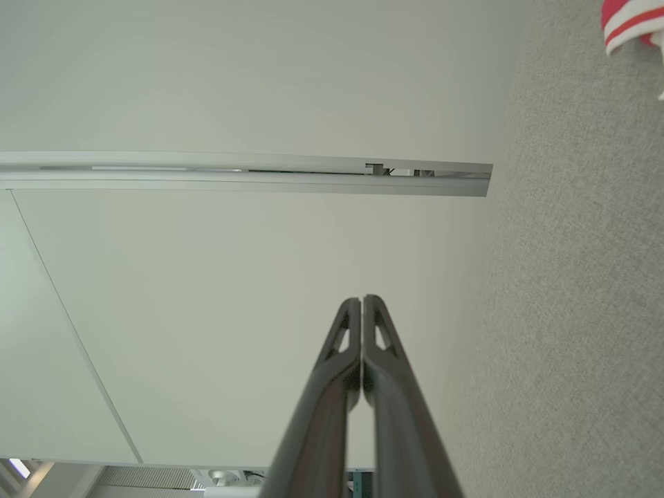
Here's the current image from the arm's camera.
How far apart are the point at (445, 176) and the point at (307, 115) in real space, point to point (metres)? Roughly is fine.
Approx. 0.29 m.
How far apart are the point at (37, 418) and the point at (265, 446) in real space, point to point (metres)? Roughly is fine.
Approx. 0.73 m.
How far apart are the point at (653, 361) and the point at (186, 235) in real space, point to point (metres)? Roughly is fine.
Approx. 0.80 m.
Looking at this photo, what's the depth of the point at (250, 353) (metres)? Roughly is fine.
Approx. 0.89 m.
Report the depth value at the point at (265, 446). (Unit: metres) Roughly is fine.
Approx. 1.02 m.
